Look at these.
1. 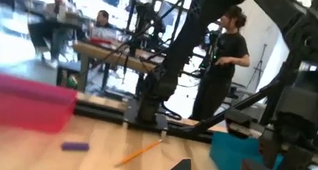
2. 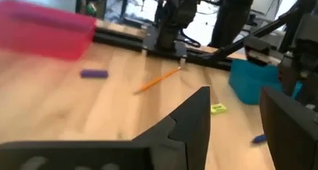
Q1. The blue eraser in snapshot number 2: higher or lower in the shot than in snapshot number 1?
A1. higher

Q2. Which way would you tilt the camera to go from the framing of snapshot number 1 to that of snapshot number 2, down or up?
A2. down

